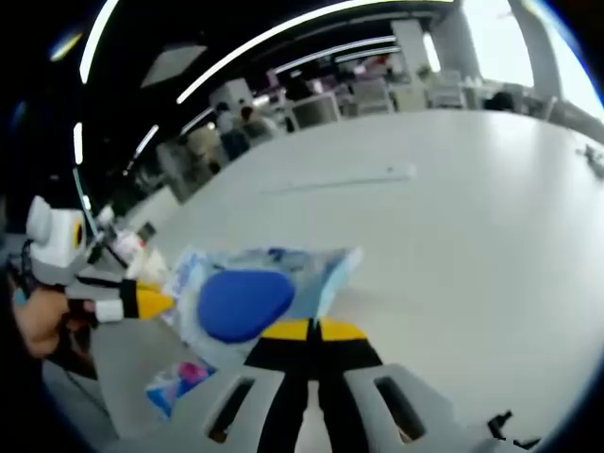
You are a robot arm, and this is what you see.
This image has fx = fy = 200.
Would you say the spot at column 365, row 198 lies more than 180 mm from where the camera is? yes
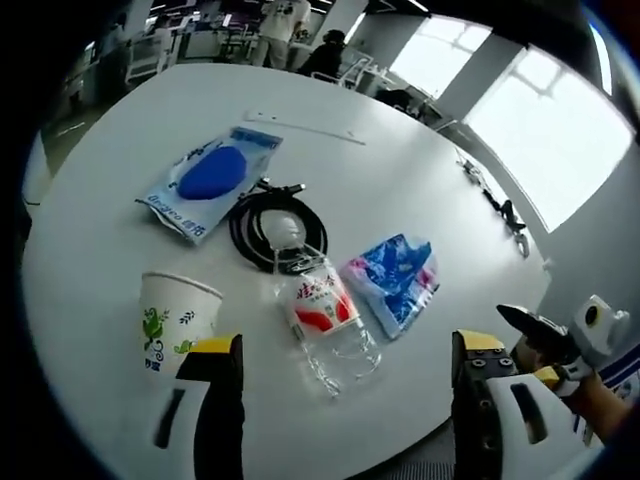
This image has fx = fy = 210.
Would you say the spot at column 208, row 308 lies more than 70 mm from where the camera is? yes
